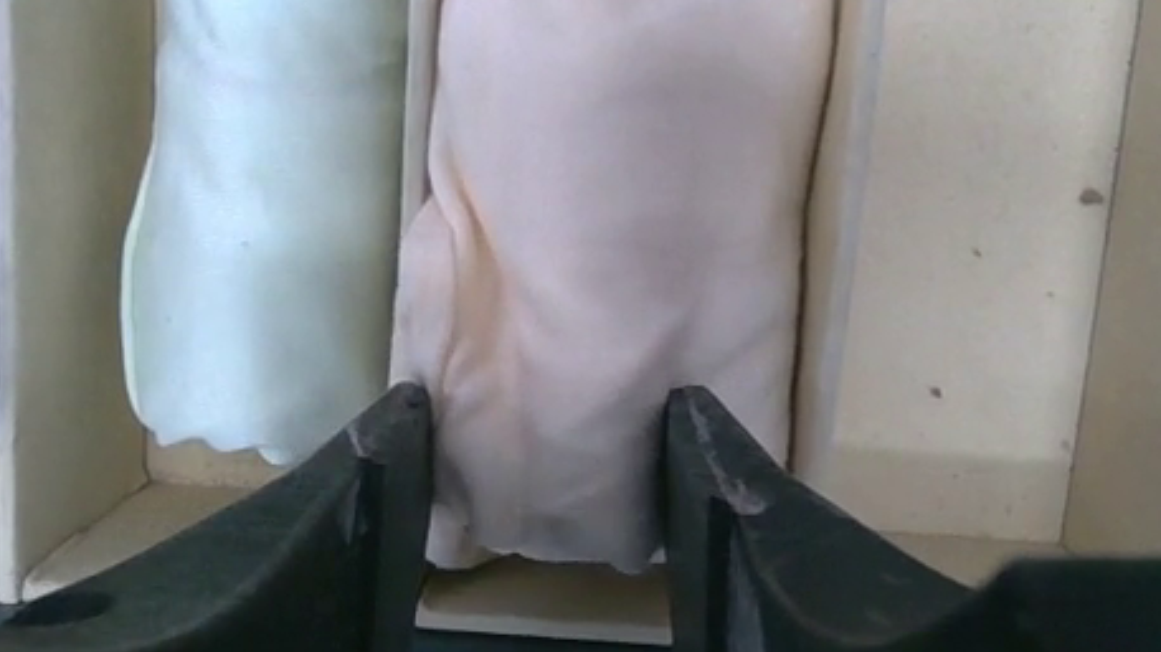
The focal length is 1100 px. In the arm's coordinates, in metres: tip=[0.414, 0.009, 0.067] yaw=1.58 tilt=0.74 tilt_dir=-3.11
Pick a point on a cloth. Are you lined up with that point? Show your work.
Cloth: pixel (602, 242)
Where the gripper would land if lowered vertically: (542, 407)
Offset right in the image ≈ 0.008 m
Offset up in the image ≈ 0.023 m
Image right, in the arm's axes = (cos(yaw), sin(yaw)) = (cos(1.58), sin(1.58)) = (-0.009, 1.000)
Image up, in the arm's axes = (-sin(yaw), cos(yaw)) = (-1.000, -0.009)
Move = offset right · image right + offset up · image up = 0.008 · (-0.009, 1.000) + 0.023 · (-1.000, -0.009) = (-0.023, 0.008) m
New position = tip + move = (0.414, 0.009) + (-0.023, 0.008) = (0.391, 0.017) m
Length of the move = √((-0.023)² + 0.008²) = 0.024 m
Lined up (within 0.02 m)? 0.024 ≥ 0.02, so no
